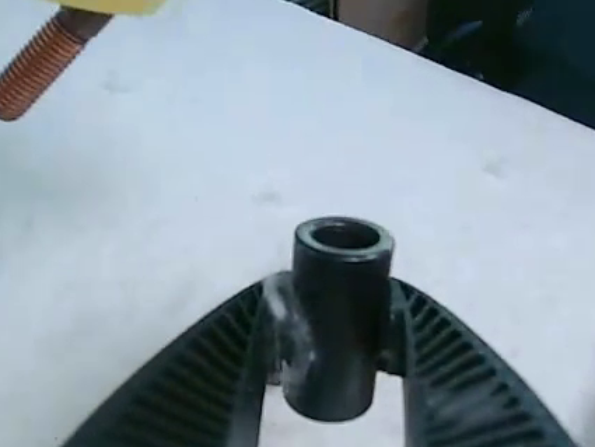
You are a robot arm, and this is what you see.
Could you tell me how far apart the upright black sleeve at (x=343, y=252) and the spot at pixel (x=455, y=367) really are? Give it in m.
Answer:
0.031 m
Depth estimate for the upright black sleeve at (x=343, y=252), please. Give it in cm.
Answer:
12.1 cm
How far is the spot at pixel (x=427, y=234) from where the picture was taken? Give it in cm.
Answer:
34.2 cm
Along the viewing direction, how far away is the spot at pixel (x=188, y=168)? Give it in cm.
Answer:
36.5 cm
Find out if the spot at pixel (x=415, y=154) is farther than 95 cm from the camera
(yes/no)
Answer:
no
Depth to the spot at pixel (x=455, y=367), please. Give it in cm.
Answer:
10.3 cm
